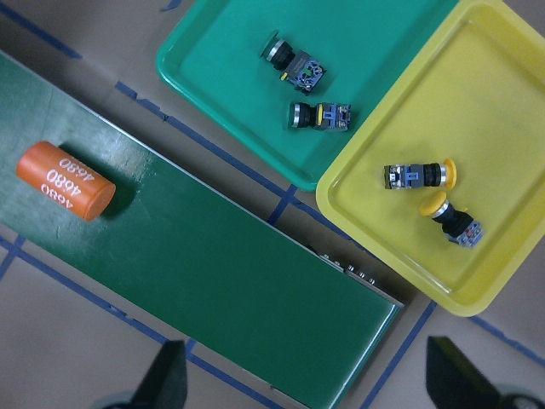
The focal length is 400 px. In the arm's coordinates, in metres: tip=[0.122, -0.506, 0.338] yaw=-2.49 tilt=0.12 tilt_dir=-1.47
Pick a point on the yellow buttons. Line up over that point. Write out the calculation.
Yellow buttons: at (417, 175)
Spot straight below the gripper: (270, 256)
Offset right in the image ≈ 0.176 m
Offset up in the image ≈ 0.086 m
Image right, in the arm's axes = (cos(yaw), sin(yaw)) = (cos(-2.49), sin(-2.49)) = (-0.795, -0.606)
Image up, in the arm's axes = (-sin(yaw), cos(yaw)) = (0.606, -0.795)
Move = offset right · image right + offset up · image up = 0.176 · (-0.795, -0.606) + 0.086 · (0.606, -0.795) = (-0.088, -0.175) m
New position = tip + move = (0.122, -0.506) + (-0.088, -0.175) = (0.034, -0.681) m
Length of the move = √((-0.088)² + (-0.175)²) = 0.196 m
Lined up to begin with (within 0.02 m)? 0.196 ≥ 0.02, so no
